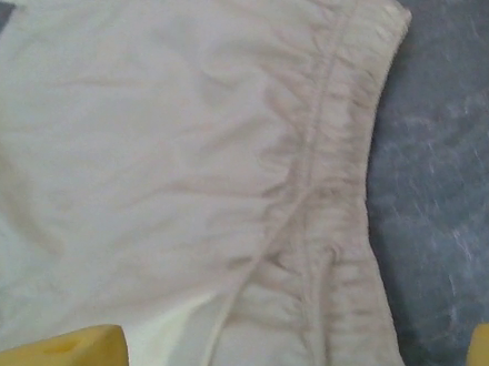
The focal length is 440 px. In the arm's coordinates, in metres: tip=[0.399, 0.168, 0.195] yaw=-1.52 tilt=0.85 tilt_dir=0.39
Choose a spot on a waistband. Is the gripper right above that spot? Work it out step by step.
Waistband: at (320, 197)
Going straight down, the gripper lands at: (395, 337)
Gap right in the image ≈ -0.038 m
Gap up in the image ≈ 0.077 m
Image right, in the arm's axes = (cos(yaw), sin(yaw)) = (cos(-1.52), sin(-1.52)) = (0.051, -0.999)
Image up, in the arm's axes = (-sin(yaw), cos(yaw)) = (0.999, 0.051)
Move = gap right · image right + gap up · image up = -0.038 · (0.051, -0.999) + 0.077 · (0.999, 0.051) = (0.075, 0.042) m
New position = tip + move = (0.399, 0.168) + (0.075, 0.042) = (0.474, 0.210) m
Length of the move = √(0.075² + 0.042²) = 0.086 m
Lined up (within 0.02 m)? 0.086 ≥ 0.02, so no
